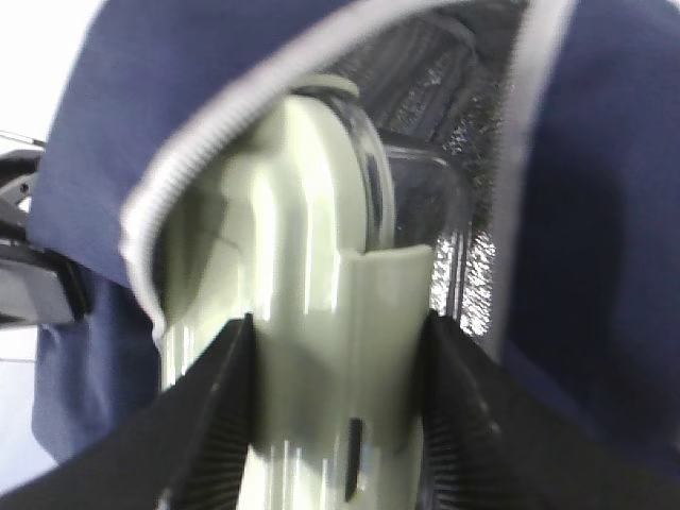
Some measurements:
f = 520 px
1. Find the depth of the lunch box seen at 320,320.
0.095m or so.
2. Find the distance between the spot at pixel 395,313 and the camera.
Looks like 0.094m.
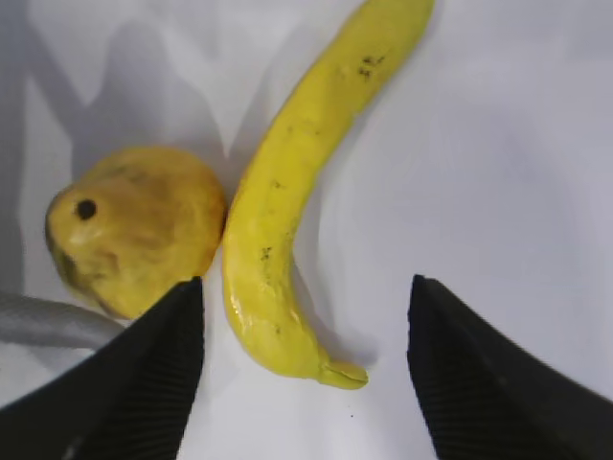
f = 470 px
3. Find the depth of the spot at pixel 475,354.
0.083m or so.
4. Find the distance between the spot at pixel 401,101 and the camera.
Looks like 0.254m.
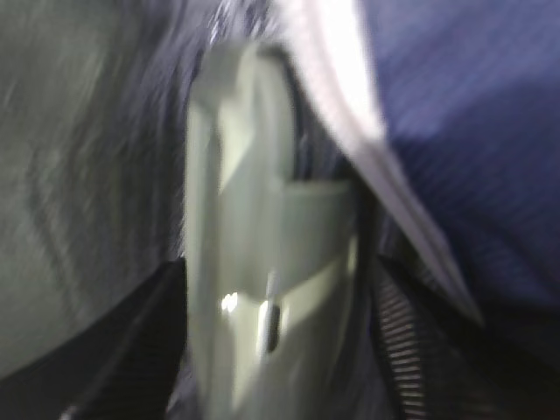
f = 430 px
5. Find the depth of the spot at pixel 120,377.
0.067m or so.
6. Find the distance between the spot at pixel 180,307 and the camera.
Looks like 0.096m.
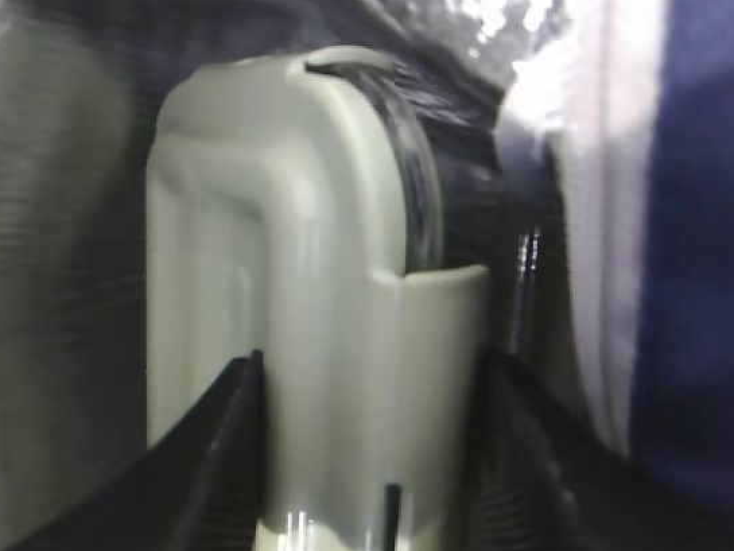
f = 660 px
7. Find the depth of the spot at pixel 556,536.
0.073m or so.
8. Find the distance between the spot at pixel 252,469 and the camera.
Looks like 0.101m.
